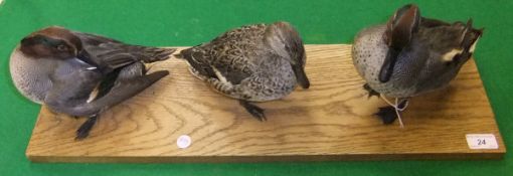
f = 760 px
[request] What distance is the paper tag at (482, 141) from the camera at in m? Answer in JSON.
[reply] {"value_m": 1.24}
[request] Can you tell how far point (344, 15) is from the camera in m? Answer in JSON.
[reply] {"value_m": 1.50}
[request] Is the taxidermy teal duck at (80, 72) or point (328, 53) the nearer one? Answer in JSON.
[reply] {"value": "taxidermy teal duck at (80, 72)"}
